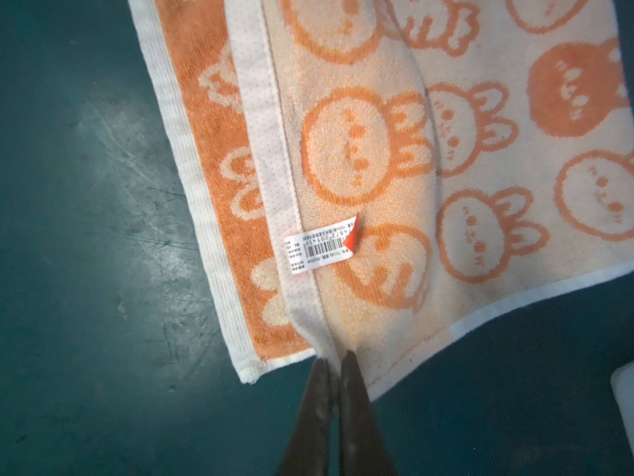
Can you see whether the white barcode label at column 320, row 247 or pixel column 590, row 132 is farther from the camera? pixel column 590, row 132
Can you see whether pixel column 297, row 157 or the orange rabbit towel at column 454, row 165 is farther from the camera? orange rabbit towel at column 454, row 165
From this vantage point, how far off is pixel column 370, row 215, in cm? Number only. 12.0
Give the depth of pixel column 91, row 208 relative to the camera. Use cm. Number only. 14.4
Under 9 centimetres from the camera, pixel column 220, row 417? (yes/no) no
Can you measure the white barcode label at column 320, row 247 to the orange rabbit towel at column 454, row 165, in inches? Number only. 3.2
